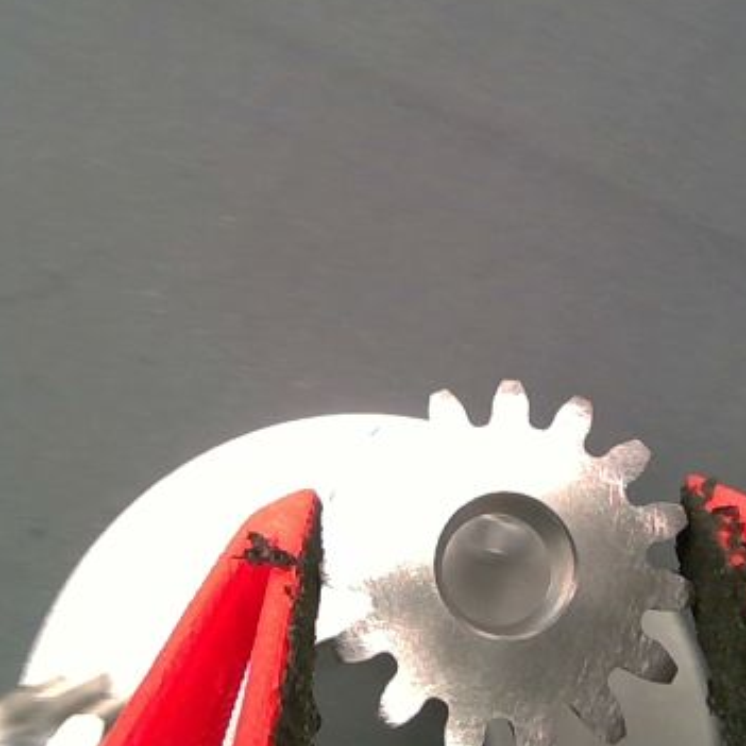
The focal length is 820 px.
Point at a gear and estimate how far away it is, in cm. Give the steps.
Pixel: (511, 581)
Edge pixels: (330, 575), (676, 575)
Apparent span = 676 - 330 = 346 px
Actual span ~ 3.7 cm
Distance from the camera = focal length * actual span / apparent span = 820 * 3.7 / 346 = 8.8 cm
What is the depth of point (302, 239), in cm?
19.0
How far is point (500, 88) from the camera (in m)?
0.198
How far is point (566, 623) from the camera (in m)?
0.086
